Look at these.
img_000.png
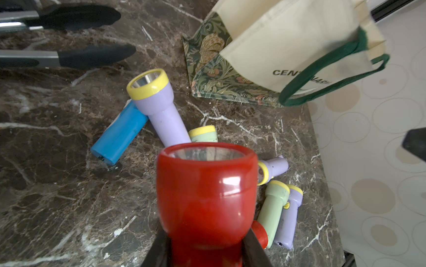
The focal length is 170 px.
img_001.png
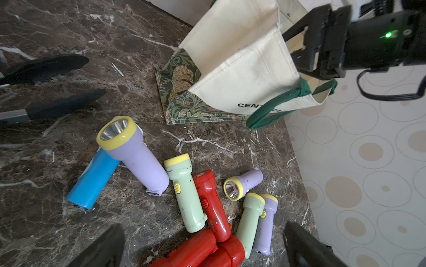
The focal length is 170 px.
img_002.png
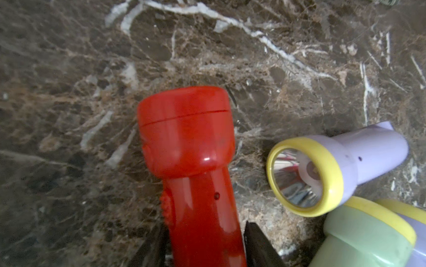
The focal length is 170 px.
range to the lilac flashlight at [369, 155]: 12 cm.
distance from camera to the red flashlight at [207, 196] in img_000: 6 cm.
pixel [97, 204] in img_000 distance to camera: 18 cm.
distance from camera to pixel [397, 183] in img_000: 54 cm.
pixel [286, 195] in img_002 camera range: 11 cm.
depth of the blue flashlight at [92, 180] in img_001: 19 cm.
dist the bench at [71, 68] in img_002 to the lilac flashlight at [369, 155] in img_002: 19 cm.
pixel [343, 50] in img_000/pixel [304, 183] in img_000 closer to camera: Pixel [343, 50] in img_000.
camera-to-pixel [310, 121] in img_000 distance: 65 cm.
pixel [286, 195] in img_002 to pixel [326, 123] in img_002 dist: 9 cm.
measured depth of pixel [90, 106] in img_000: 20 cm.
